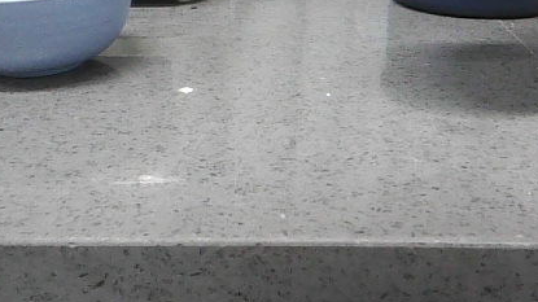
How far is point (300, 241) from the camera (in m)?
0.244
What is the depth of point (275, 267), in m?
0.248
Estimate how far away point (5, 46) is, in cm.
36.7
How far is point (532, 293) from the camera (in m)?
0.251
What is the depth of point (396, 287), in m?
0.250
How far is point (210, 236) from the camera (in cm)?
24.4
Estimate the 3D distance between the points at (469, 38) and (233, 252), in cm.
36.7
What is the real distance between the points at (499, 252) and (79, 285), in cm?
16.4
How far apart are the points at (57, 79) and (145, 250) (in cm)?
21.2
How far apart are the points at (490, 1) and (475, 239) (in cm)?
34.0
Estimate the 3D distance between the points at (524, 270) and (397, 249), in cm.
5.1
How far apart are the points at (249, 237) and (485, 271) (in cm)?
9.2
